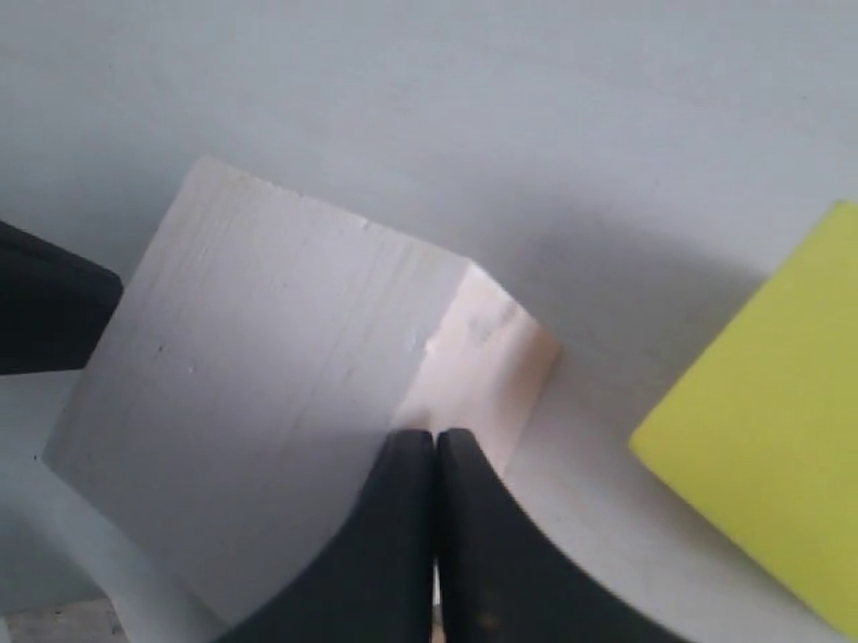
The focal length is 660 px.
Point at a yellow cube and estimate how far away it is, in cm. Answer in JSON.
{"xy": [771, 415], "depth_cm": 11.5}
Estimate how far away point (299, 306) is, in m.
0.133
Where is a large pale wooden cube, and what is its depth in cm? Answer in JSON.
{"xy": [276, 402], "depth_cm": 12.9}
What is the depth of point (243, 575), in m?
0.122
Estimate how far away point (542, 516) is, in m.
0.182
